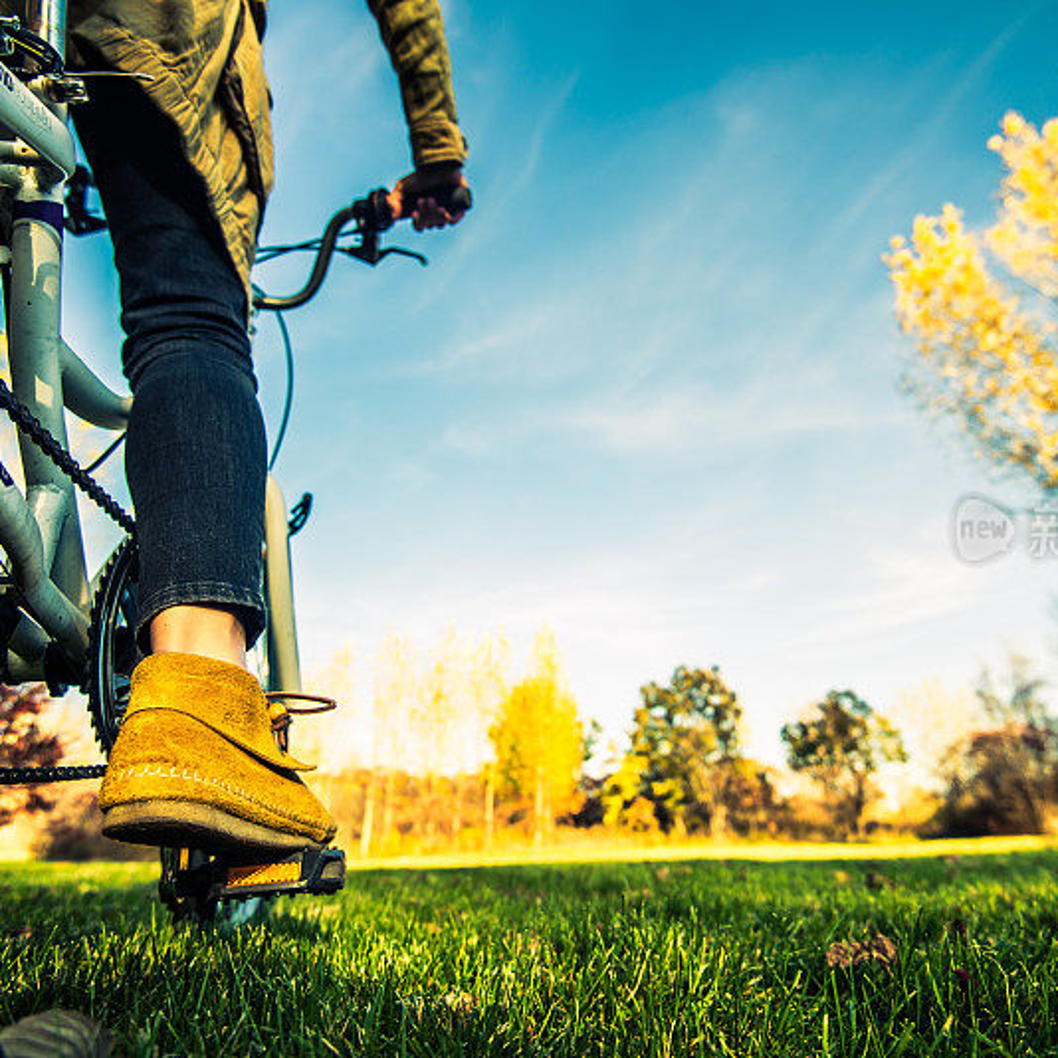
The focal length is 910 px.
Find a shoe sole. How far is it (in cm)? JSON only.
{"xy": [197, 829], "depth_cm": 53.9}
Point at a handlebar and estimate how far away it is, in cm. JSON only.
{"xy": [369, 244], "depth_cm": 117.3}
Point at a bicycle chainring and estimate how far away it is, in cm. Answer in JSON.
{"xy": [113, 642], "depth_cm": 80.9}
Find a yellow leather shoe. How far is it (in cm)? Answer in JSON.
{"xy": [207, 765], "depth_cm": 56.3}
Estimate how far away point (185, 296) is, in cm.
68.3
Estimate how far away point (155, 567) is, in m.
0.608
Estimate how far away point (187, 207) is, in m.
0.689
